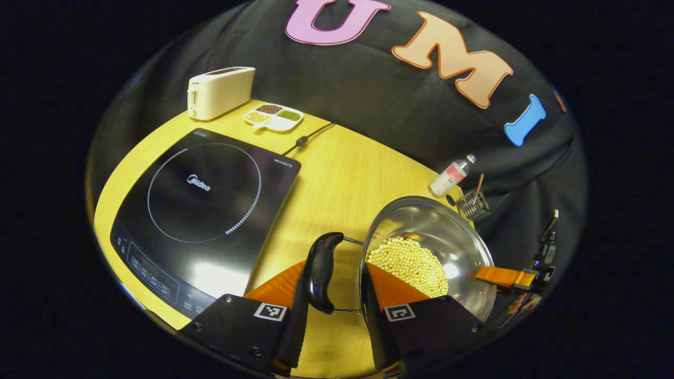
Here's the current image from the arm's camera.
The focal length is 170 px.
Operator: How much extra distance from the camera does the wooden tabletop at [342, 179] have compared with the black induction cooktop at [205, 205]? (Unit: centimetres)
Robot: 20.0 centimeters
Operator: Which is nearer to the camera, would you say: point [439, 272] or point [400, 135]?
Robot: point [439, 272]
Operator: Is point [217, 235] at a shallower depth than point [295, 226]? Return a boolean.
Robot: true
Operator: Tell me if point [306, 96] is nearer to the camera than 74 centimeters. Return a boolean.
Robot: true
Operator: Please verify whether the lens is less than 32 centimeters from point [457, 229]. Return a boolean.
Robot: true
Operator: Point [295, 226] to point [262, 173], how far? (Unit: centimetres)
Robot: 10.8 centimeters
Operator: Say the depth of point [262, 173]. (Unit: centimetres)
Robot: 24.3 centimeters
